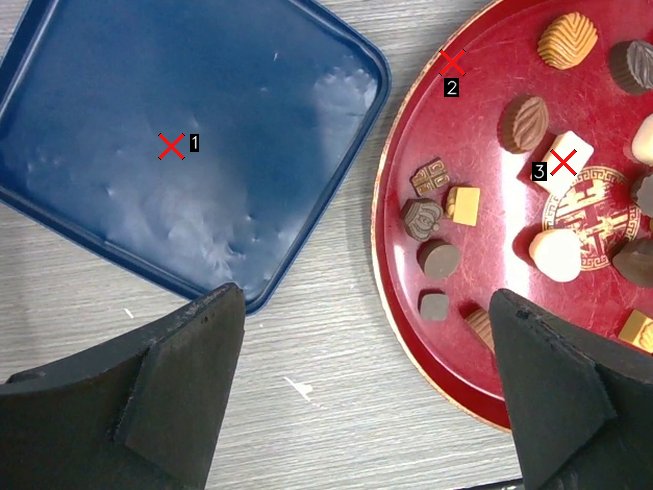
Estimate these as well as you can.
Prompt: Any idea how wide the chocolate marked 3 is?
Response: The width across the chocolate marked 3 works out to 24 millimeters.

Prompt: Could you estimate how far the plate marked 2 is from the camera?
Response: The plate marked 2 has a depth from the camera of 271 millimeters.

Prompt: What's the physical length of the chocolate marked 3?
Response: The estimate for the length of the chocolate marked 3 is 37 millimeters.

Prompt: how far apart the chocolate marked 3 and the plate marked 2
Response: The distance separating the chocolate marked 3 and the plate marked 2 is roughly 90 millimeters.

